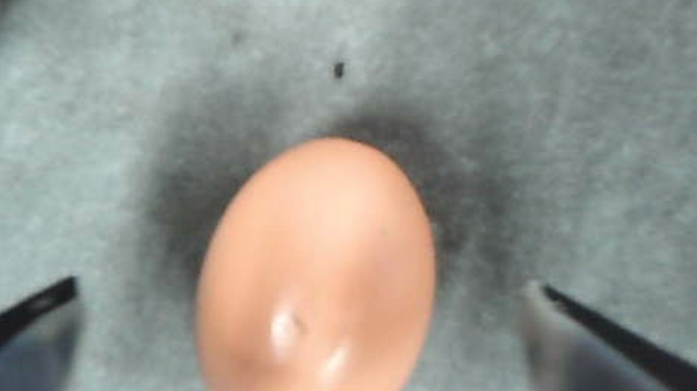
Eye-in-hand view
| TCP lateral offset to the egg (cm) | right 0.2 |
